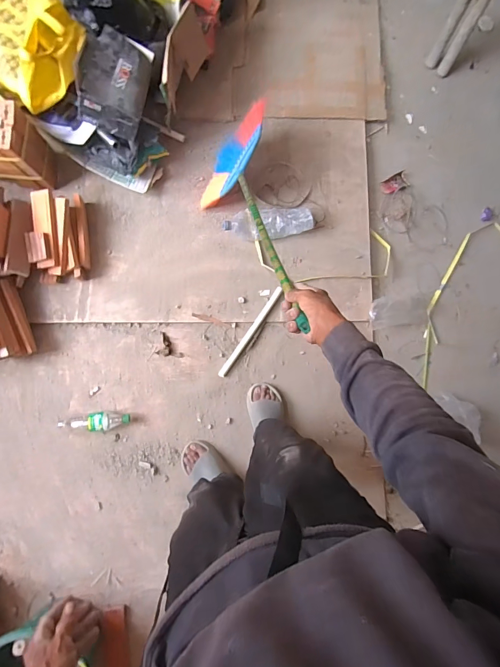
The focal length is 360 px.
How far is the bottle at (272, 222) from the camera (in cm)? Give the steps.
Edges: (222, 226), (316, 222)
True size ≈ 32.6 cm
Size in the image = sqrt((316 - 222)^2 + (226 - 222)^2) = 94 px
Depth = focal length * true size / size in the image = 360 * 32.6 / 94 = 124.9 cm
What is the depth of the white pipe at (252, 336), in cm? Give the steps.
Edges: (281, 289), (220, 377)
True size ≈ 36.9 cm
Size in the image = sqrt((281 - 220)^2 + (377 - 289)^2) = 107 px
Depth = focal length * true size / size in the image = 360 * 36.9 / 107 = 124.1 cm
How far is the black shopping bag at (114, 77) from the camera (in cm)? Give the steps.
Edges: (123, 34), (99, 128)
True size ≈ 28.1 cm
Size in the image = sqrt((123 - 99)^2 + (128 - 34)^2) = 97 px
Depth = focal length * true size / size in the image = 360 * 28.1 / 97 = 104.3 cm
